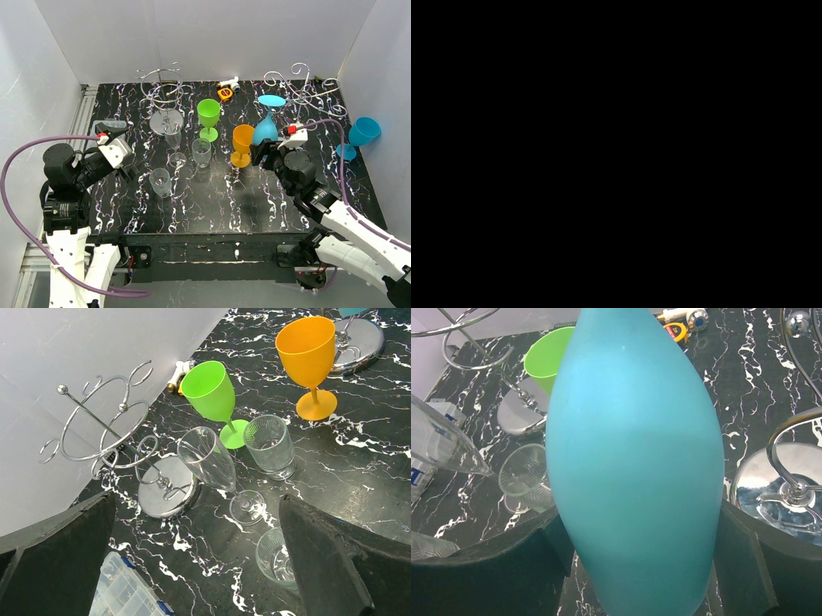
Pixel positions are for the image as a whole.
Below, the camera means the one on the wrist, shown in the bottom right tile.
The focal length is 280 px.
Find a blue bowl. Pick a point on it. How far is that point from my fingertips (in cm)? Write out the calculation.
Where the fingertips would meet: pixel (633, 498), depth ≈ 14.9 cm
Blue bowl: pixel (635, 462), depth ≈ 8.2 cm
Forward = object depth - fingertip depth = 8.2 - 14.9 = -6.7 cm
Right of the fingertips ≈ 0.4 cm
Down from the fingertips ≈ -1.8 cm
Distance = sqrt(forward^2 + right^2 + down^2) = sqrt((-6.7)^2 + 0.4^2 + (-1.8)^2) = 6.9 cm
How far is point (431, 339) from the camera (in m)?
0.756
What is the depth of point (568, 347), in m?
0.088
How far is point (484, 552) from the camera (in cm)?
7.3
